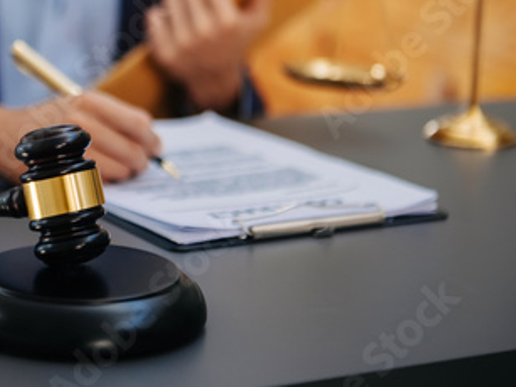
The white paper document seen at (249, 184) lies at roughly 103.0 centimeters from the camera.
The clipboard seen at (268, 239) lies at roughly 93.7 centimeters from the camera.
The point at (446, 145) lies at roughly 120.7 centimeters from the camera.
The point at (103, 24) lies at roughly 151.5 centimeters from the camera.
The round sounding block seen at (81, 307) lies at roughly 76.8 centimeters from the camera.
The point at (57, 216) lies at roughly 79.8 centimeters from the camera.
